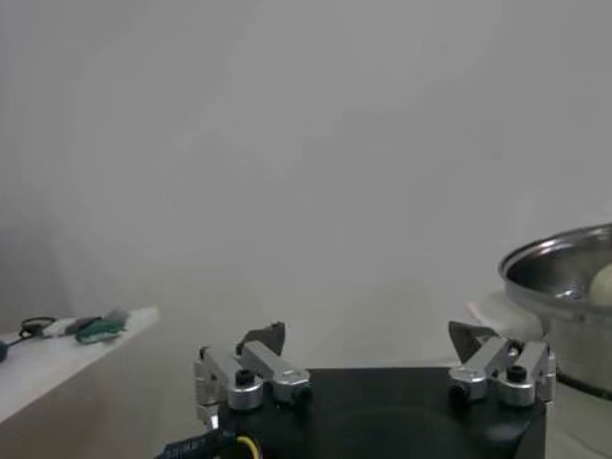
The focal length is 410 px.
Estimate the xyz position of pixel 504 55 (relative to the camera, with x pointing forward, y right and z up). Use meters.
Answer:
(0.603, 0.305, 0.268)

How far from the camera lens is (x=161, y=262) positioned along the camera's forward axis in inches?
28.91

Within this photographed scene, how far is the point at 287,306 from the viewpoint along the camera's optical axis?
2.343ft

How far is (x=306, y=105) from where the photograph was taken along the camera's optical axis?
0.659 metres

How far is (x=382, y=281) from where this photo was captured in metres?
0.683

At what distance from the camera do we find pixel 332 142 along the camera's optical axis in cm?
66.1

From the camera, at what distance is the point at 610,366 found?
0.870 ft

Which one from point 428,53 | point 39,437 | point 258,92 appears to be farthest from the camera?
point 39,437

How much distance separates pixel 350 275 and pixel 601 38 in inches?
21.06

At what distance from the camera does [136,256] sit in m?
0.739

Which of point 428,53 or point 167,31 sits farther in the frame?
point 167,31

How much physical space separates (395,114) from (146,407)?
2.254ft

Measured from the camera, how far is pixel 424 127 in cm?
63.6

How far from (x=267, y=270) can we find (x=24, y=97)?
1.621ft

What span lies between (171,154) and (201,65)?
15.1cm

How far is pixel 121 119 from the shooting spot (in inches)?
27.85

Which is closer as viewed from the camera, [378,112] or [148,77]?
[378,112]

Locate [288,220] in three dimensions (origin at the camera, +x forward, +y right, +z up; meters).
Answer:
(0.690, -0.028, 0.015)

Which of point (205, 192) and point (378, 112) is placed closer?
point (378, 112)

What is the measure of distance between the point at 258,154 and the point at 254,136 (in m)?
0.028

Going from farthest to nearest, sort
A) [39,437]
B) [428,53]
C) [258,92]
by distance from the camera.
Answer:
[39,437] > [258,92] > [428,53]

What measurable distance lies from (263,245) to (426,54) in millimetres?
403

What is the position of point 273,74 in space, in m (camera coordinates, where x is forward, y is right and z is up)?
(0.661, -0.050, 0.246)
